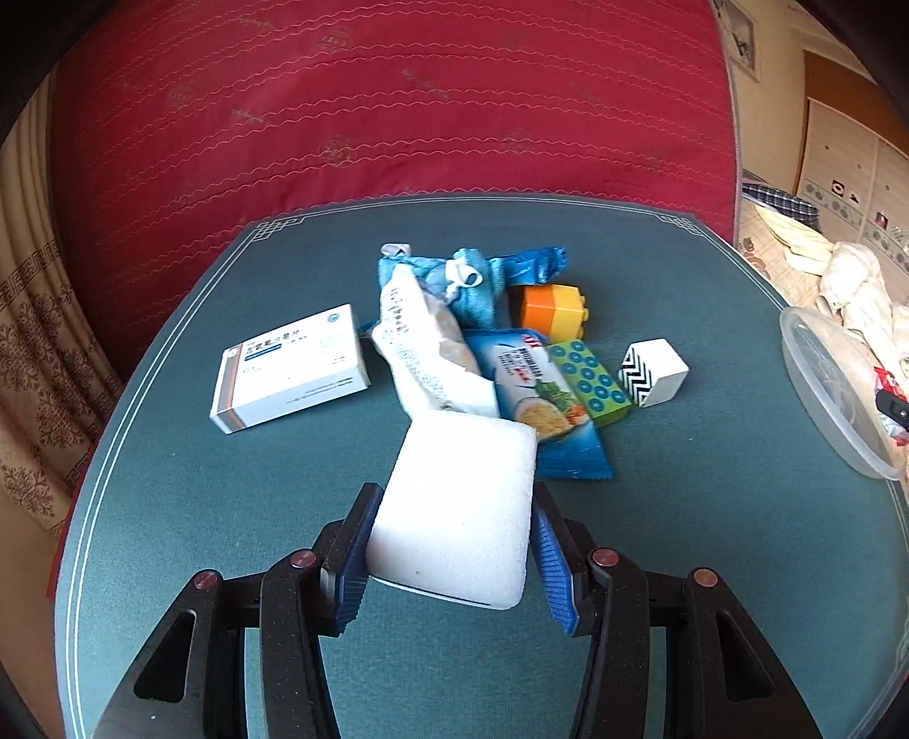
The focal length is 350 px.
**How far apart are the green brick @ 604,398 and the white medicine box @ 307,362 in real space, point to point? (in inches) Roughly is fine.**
7

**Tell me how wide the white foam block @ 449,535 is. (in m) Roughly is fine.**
0.04

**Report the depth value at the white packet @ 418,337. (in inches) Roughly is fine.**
7

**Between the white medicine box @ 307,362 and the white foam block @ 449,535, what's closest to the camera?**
white foam block

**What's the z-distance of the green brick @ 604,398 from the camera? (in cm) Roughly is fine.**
19

